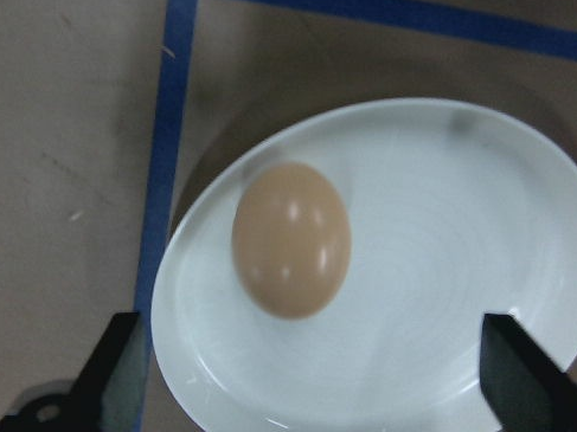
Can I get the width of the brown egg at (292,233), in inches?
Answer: Roughly 1.9in
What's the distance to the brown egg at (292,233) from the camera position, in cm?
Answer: Roughly 20.9cm
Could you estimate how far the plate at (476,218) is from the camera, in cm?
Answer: Roughly 22.8cm
